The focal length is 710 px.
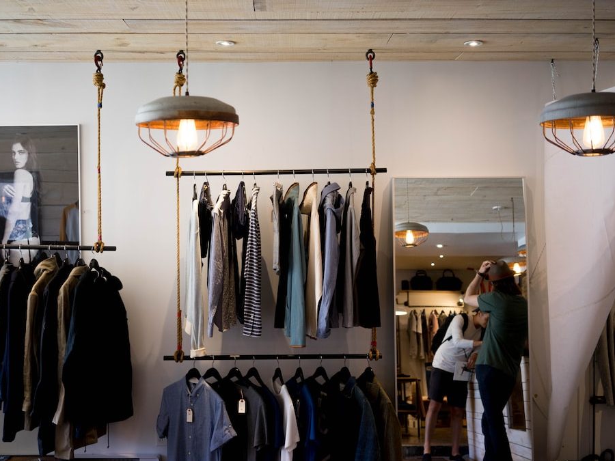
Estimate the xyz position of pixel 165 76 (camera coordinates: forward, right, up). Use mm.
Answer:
(4362, -878, 956)

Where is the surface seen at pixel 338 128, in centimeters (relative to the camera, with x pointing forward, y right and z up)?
(436, 19, 62)

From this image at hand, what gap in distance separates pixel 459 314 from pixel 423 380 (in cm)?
45

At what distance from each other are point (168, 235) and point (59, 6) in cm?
149

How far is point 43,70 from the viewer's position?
14.3ft

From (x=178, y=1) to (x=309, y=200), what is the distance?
1255mm

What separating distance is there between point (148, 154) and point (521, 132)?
90.9 inches

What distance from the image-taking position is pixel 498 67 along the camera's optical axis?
4.43 metres

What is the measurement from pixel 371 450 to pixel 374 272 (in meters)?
0.92

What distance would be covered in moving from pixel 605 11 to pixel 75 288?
3.07m

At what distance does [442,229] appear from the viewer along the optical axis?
4260 mm

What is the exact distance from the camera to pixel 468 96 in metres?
4.41

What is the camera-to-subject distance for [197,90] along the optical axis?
4.34 meters

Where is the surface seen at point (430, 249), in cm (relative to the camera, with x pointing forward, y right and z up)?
(424, 73, -11)

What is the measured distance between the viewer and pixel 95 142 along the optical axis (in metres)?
4.33

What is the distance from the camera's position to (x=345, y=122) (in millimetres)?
4357

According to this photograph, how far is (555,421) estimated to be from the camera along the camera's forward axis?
4.19 meters

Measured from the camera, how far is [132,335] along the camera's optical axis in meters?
4.29
